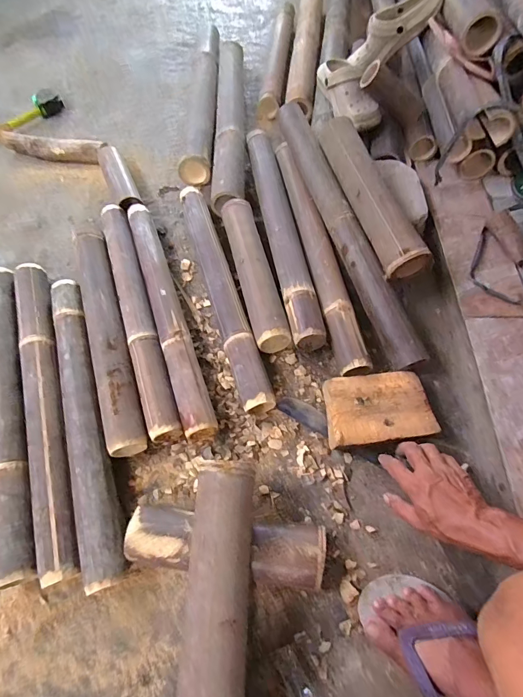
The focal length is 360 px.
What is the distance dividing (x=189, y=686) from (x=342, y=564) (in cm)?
24.3

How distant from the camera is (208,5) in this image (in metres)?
1.292

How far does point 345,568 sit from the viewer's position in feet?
1.721

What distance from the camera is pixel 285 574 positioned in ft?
1.594

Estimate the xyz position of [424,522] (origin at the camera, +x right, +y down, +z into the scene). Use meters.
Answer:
(0.212, 0.226, 0.469)

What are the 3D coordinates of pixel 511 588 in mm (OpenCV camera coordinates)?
(137, 131, 198)

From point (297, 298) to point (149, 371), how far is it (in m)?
0.294

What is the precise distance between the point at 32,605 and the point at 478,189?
3.716 ft

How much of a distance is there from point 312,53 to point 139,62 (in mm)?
537

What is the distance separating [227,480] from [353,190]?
582mm

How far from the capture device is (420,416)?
0.570 metres

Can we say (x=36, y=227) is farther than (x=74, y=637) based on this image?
Yes

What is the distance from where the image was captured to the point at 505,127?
66.9 centimetres

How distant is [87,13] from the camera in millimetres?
1286

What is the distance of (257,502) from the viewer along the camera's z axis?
574 mm

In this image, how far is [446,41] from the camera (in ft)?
2.398

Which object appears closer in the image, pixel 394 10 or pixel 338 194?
pixel 338 194

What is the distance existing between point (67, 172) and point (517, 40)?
0.999m

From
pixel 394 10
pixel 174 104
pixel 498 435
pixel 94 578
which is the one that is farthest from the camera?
pixel 174 104

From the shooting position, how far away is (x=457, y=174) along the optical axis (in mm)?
823

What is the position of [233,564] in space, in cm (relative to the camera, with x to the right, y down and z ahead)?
(-3.5, 26.9, 45.0)

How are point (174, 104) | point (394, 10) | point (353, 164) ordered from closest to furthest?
point (353, 164) → point (394, 10) → point (174, 104)
